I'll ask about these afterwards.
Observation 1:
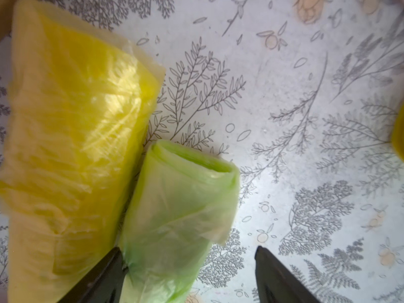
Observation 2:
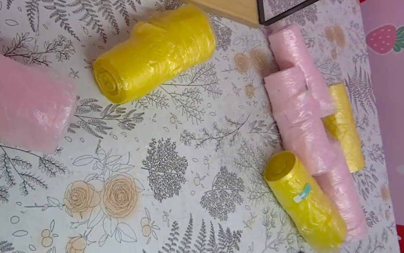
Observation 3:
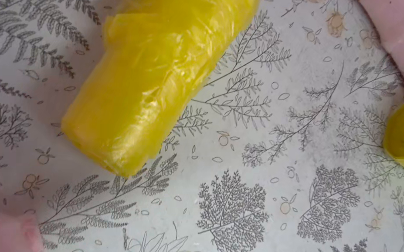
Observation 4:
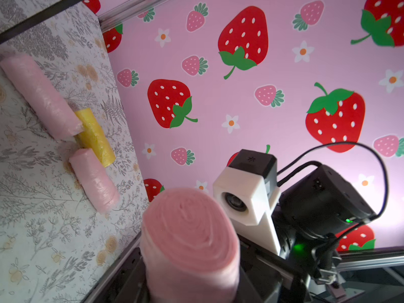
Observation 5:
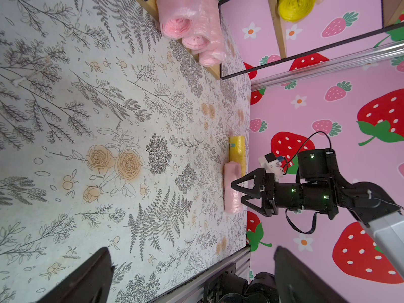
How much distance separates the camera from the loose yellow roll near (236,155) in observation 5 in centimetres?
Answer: The loose yellow roll near (236,155) in observation 5 sits about 53.0 cm away.
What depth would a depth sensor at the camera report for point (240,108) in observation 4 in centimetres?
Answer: It's about 60.7 cm away.
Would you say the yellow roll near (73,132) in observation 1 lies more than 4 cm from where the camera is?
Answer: yep
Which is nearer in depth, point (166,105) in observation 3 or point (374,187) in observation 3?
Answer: Point (166,105) in observation 3, by the look of it.
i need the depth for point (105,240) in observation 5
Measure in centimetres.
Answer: Maybe 19.1 cm.
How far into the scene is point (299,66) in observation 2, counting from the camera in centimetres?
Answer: That's 45.7 cm.
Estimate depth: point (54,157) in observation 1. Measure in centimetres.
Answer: Close to 7.1 cm.
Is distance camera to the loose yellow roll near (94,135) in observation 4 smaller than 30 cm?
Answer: nope
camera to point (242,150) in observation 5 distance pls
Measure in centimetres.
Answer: Roughly 53.3 cm.
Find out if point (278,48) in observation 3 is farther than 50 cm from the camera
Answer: nope
